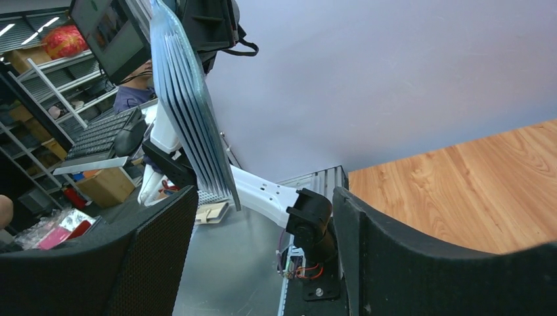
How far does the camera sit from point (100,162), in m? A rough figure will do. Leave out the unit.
0.64
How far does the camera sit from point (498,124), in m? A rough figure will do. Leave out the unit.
0.67
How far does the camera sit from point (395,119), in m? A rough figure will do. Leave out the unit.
0.72
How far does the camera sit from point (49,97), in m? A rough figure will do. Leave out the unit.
3.64
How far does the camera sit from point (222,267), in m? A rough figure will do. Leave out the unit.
0.69
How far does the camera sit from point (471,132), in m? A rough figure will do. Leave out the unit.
0.69
